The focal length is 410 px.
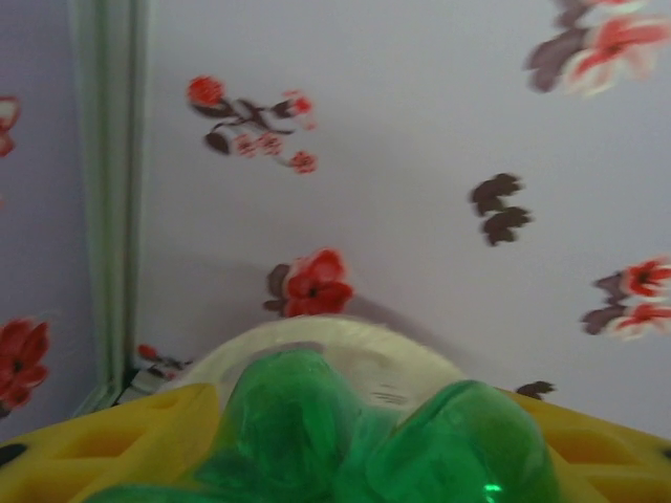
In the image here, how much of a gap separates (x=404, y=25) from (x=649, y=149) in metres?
0.19

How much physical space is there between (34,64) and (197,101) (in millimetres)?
107

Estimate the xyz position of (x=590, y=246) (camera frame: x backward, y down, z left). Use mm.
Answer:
(-337, -4, -210)

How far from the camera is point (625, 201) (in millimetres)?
311

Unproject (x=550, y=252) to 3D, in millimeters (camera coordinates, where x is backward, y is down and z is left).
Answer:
(-346, 1, -182)

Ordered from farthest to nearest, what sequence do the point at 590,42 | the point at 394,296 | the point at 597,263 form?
the point at 394,296, the point at 597,263, the point at 590,42

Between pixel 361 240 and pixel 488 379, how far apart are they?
0.22m

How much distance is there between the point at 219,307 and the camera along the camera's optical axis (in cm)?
46.4

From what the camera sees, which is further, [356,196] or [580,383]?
[580,383]

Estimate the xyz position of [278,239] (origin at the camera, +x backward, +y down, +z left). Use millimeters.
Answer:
(-394, -11, 55)

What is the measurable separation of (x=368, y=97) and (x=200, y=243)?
22.1 centimetres

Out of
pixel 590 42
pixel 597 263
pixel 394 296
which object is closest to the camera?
pixel 590 42

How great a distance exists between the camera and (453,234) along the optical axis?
1.166 feet

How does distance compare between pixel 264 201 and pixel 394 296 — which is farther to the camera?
pixel 394 296

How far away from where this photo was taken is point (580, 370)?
41.5 centimetres

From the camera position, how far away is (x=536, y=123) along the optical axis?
0.956ft

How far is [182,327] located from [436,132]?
369 mm

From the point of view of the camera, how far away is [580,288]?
0.36 meters

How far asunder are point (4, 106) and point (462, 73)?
0.29 meters

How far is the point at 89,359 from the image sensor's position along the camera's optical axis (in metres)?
0.49

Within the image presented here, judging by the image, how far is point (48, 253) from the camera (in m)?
0.34

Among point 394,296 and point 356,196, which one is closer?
point 356,196

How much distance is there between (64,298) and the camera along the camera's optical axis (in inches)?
15.44
